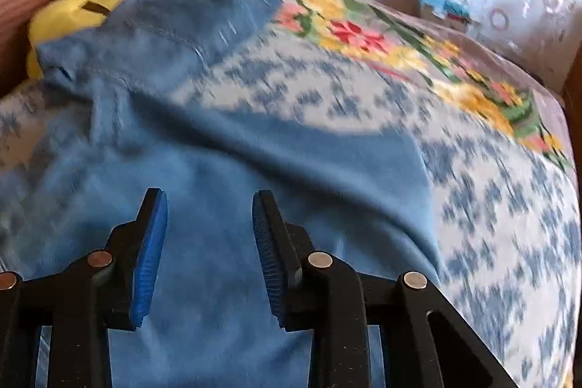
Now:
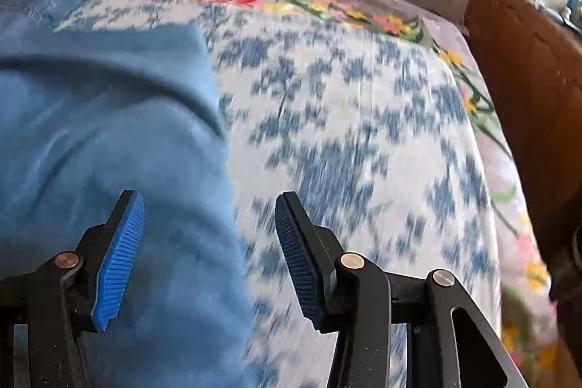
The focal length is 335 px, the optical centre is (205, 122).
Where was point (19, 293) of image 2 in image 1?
on the gripper
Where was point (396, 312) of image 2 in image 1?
on the gripper
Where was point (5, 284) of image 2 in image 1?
on the gripper
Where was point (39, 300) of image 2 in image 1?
on the gripper
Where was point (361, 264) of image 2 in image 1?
on the gripper
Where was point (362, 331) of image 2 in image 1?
on the gripper
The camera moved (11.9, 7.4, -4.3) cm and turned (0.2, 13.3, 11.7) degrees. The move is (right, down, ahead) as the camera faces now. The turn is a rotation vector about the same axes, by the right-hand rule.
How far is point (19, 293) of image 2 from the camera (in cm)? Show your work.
Match in image 1: it moves with the camera, so can't triangulate
Estimated depth ≈ 6.7 cm
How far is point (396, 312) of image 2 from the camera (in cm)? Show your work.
Match in image 1: it moves with the camera, so can't triangulate
Estimated depth ≈ 6.4 cm
